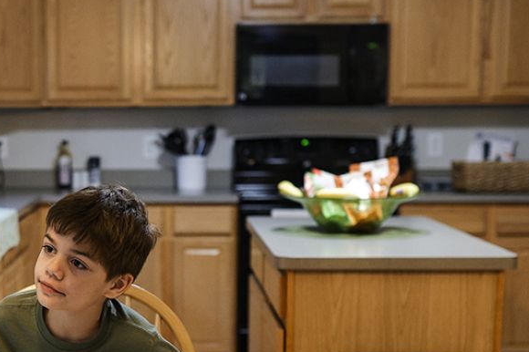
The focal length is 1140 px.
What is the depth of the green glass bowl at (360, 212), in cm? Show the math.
Edges: (302, 203), (404, 202)
Actual size: about 32.5 cm
Size in the image = sqrt((404 - 302)^2 + (203 - 202)^2) = 102 px
Depth = focal length * actual size / size in the image = 1140 * 32.5 / 102 = 363.2 cm
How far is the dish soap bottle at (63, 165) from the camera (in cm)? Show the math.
Edges: (63, 139), (65, 191)
Actual size: about 27.3 cm
Size in the image = sqrt((65 - 63)^2 + (191 - 139)^2) = 52 px
Depth = focal length * actual size / size in the image = 1140 * 27.3 / 52 = 598.5 cm
